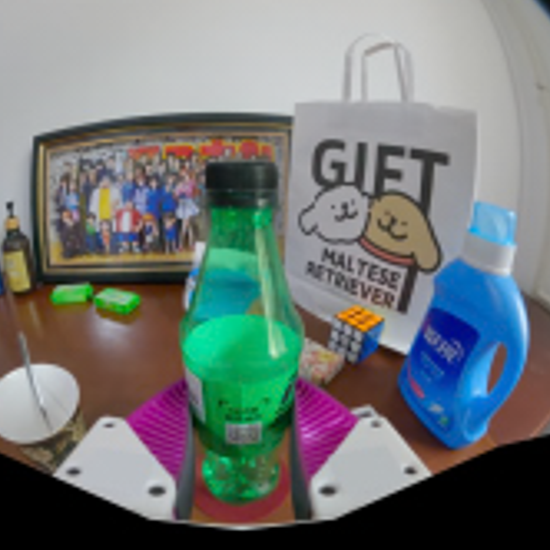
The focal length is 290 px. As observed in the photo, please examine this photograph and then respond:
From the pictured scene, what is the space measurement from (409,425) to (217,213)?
31.5 centimetres

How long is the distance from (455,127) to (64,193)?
2.359ft

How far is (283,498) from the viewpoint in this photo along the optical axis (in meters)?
0.19

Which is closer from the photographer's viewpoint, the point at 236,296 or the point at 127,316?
the point at 236,296

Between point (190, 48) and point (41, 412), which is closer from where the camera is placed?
point (41, 412)

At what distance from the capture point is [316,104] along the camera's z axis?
401mm

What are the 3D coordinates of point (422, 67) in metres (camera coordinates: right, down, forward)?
(0.455, -0.589, 0.587)

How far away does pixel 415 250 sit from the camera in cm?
35.1

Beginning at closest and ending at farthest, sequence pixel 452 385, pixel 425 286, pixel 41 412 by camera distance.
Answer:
pixel 41 412 → pixel 452 385 → pixel 425 286

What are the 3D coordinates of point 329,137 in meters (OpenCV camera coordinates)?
(0.089, -0.209, 0.405)

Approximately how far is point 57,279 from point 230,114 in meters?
0.52

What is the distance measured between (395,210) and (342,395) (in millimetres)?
246

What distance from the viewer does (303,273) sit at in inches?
19.69

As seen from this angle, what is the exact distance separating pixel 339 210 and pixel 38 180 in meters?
0.63

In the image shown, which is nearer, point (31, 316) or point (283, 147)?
point (31, 316)

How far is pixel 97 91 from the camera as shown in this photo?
1.547 feet

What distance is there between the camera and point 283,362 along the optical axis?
10.6 centimetres

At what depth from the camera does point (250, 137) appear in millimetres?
561

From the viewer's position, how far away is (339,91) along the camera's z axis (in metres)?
0.59

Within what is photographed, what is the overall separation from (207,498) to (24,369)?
0.644ft

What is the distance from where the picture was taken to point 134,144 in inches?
20.14

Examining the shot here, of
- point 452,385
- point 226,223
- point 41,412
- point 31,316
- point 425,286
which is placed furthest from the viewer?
point 31,316

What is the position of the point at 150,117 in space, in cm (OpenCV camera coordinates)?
(-24.2, -31.8, 48.1)
